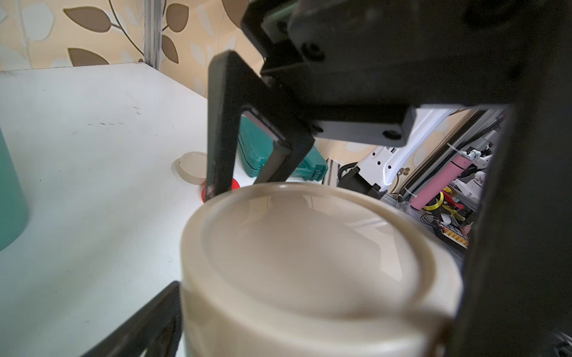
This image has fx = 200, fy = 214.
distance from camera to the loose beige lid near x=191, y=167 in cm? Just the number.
40.0
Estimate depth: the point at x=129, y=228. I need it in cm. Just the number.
28.8
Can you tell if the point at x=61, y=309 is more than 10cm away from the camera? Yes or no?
Yes.
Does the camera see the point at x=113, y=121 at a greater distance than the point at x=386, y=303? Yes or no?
Yes.
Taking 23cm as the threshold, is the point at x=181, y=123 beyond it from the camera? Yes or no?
Yes.
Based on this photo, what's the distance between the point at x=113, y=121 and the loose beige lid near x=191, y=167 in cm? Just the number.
20.1
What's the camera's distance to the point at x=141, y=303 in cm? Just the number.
23.6
